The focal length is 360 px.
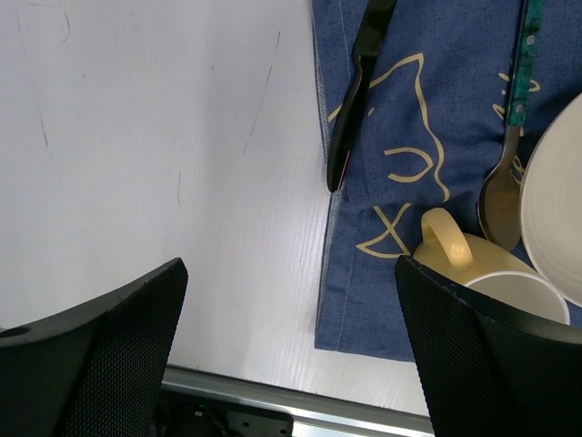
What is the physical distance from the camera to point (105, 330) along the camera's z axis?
3.35 inches

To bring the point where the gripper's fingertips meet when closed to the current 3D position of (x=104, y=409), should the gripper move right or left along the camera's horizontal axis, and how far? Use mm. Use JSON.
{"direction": "left", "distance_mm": 44}

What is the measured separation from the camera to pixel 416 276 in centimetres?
12.4

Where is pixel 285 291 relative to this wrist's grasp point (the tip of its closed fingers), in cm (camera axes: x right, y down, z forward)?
(-0.6, 4.6, 17.5)

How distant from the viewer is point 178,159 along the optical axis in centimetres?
29.6

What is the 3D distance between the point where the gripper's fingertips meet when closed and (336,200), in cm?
15.2

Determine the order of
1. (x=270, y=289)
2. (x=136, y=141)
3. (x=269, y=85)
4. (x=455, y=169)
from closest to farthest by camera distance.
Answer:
(x=455, y=169) → (x=269, y=85) → (x=136, y=141) → (x=270, y=289)

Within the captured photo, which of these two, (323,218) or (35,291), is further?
(35,291)

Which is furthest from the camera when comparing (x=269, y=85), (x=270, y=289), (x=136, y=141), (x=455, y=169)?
(x=270, y=289)

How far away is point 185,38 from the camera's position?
0.267m

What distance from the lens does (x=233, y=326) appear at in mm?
341

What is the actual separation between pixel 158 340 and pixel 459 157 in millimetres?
227

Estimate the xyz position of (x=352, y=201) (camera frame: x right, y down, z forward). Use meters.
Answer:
(0.046, -0.016, 0.281)

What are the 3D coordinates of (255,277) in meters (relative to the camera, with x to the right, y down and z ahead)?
(-0.035, 0.050, 0.323)

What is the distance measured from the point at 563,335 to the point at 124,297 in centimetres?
10.5

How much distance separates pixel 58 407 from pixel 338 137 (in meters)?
0.242

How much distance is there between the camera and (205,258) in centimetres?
32.1

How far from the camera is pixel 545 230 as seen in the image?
27.4 centimetres

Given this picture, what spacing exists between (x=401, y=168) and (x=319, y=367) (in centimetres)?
20.7

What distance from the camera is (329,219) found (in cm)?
29.9

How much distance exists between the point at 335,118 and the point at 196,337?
24.2 cm

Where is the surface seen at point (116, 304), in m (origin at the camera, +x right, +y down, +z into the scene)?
(-0.047, 0.022, 0.094)

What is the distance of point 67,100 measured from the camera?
28.9 centimetres

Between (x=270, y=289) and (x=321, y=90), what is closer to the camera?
(x=321, y=90)

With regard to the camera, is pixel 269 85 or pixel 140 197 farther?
pixel 140 197

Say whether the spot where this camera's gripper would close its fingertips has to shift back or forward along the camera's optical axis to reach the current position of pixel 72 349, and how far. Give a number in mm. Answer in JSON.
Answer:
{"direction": "back", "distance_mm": 77}

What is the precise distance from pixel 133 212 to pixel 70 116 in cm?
9.3
